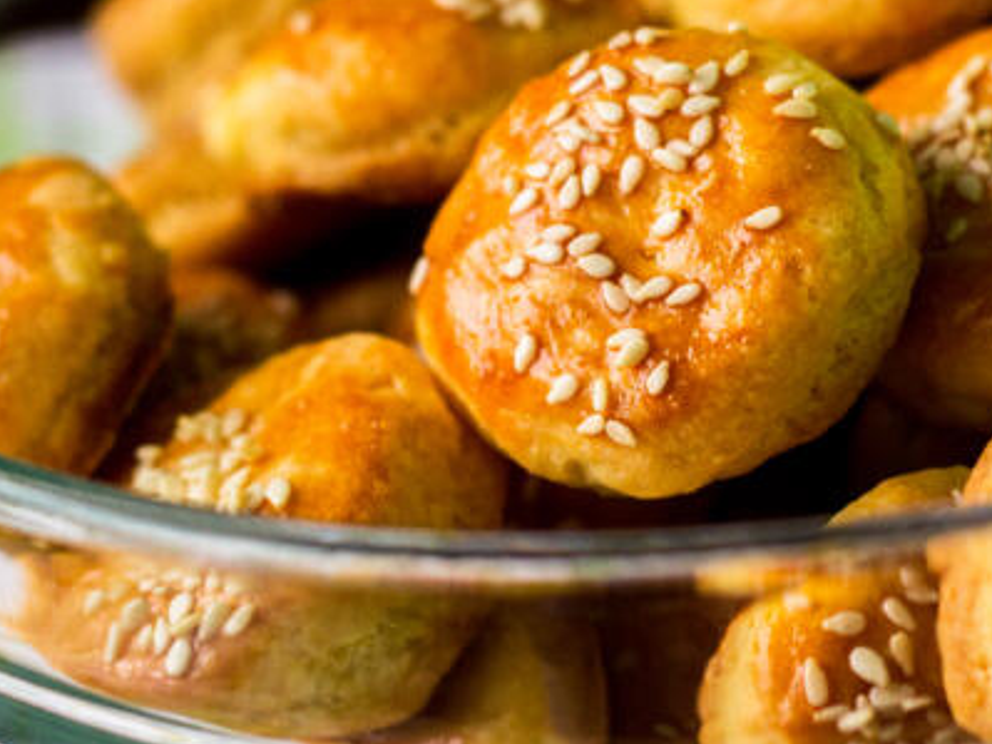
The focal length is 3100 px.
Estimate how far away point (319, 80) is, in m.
0.280
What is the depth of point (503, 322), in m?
0.251
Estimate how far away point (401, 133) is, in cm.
27.8
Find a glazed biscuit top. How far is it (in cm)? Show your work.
Location: (652, 227)
Endpoints: (433, 357), (861, 103)
Size in pixels = √((861 - 433)² + (357 - 103)²) = 498 px
Physical size ≈ 4.0 cm
Distance from the camera = focal length × physical size / size in pixels = 3100 × 4.0 / 498 = 24.9 cm
